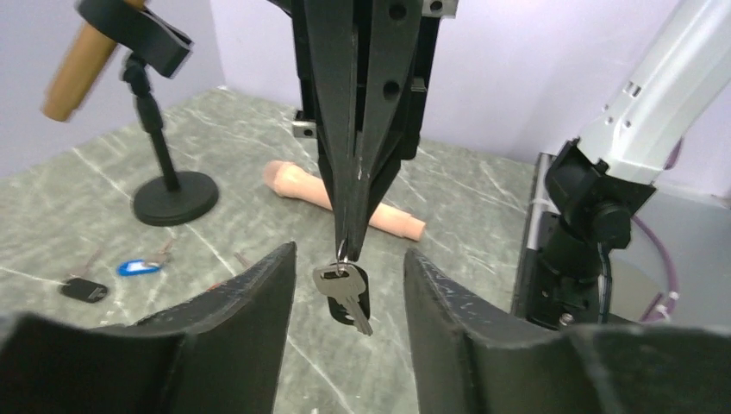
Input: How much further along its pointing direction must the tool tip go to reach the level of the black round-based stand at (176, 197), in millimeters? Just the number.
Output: 239
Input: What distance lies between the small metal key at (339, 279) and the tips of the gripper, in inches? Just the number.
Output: 1.2
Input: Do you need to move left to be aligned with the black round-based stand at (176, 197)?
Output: yes
